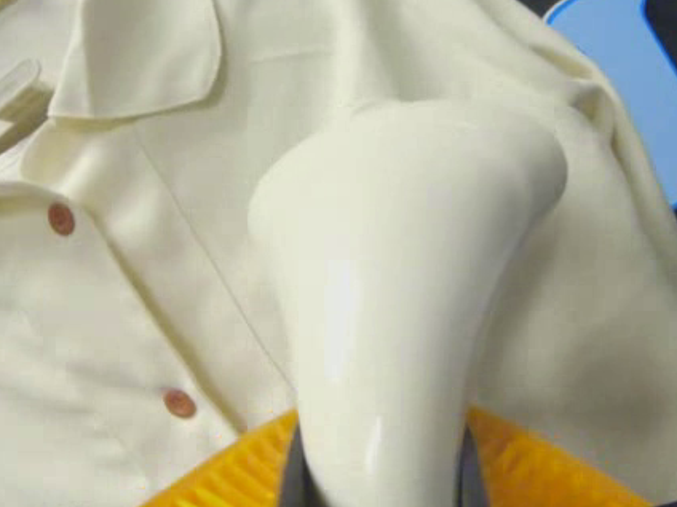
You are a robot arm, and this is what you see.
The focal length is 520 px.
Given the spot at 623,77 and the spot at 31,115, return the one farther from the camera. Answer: spot at 623,77
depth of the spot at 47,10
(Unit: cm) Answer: 20.0
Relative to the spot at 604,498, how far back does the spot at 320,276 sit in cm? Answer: 3.4
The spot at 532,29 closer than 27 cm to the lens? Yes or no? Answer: Yes
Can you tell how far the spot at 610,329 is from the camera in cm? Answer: 18.1
